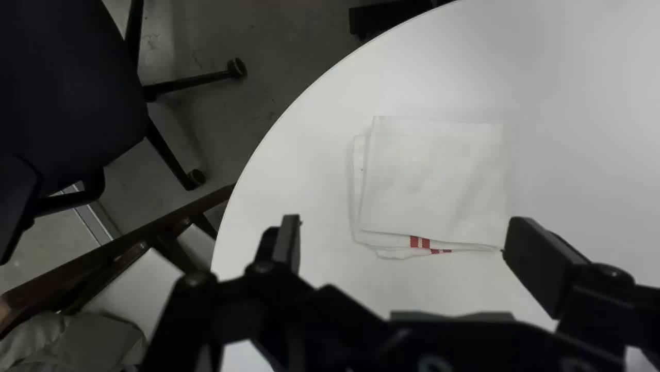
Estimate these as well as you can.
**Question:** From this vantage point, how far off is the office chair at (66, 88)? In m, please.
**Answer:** 0.863 m

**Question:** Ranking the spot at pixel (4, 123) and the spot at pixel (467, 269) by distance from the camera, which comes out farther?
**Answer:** the spot at pixel (4, 123)

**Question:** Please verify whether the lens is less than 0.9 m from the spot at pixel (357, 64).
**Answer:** yes

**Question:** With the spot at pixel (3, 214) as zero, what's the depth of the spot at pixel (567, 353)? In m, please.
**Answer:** -0.665 m

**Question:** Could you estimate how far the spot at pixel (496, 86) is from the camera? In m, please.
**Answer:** 0.429 m

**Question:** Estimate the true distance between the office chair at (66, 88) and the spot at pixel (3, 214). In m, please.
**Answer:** 0.306 m

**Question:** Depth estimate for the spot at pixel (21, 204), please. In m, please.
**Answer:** 0.740 m

